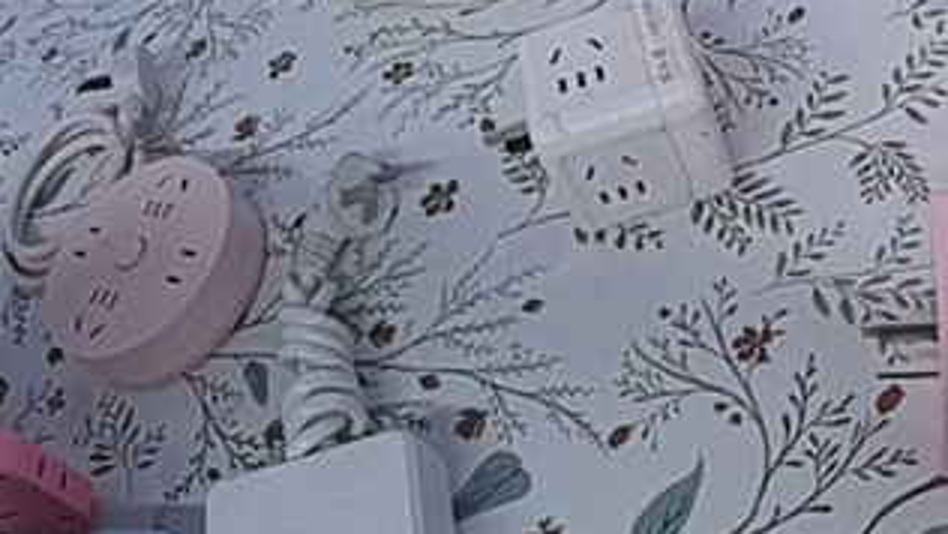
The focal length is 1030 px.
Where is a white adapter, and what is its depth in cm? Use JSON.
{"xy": [622, 121], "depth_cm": 30.6}
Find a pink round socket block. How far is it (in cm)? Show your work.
Pixel: (160, 262)
Opposite edges: (75, 359), (231, 189)
Size in the image = √((231 − 75)² + (359 − 189)²) = 231 px
Actual size ≈ 9.5 cm
Depth = focal length × actual size / size in the image = 1030 × 9.5 / 231 = 42.4 cm
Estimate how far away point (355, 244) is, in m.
0.407
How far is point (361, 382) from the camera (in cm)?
37.1
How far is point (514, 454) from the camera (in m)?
0.326
